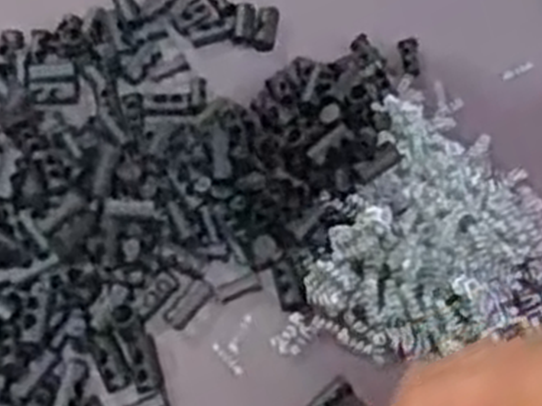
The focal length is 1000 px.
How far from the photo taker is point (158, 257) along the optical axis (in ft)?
1.221

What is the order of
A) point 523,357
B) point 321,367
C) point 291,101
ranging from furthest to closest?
point 291,101, point 321,367, point 523,357

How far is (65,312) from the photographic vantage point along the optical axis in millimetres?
362

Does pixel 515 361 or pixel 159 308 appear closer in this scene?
pixel 515 361

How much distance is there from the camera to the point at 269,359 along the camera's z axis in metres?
0.358

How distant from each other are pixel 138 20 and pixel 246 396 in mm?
170

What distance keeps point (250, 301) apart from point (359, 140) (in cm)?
7.1

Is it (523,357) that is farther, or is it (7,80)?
(7,80)

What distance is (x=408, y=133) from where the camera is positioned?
382 mm

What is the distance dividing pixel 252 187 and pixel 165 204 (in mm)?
32

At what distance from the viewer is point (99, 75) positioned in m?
0.414

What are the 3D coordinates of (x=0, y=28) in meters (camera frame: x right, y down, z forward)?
(-0.113, -0.074, 0.434)

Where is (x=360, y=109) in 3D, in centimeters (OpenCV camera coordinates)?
(3.4, -3.6, 38.4)

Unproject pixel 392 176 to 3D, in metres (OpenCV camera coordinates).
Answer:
(0.045, -0.010, 0.372)

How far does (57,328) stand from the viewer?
36.0 centimetres

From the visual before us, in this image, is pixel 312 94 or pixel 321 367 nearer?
pixel 321 367

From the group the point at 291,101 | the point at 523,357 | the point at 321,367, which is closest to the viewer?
the point at 523,357

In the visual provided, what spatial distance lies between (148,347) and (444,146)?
0.436 feet

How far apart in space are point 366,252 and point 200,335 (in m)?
0.066

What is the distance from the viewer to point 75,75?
0.417 meters

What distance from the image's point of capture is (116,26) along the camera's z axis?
16.60 inches

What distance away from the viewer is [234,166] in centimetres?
37.7

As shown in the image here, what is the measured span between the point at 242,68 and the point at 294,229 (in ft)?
0.278
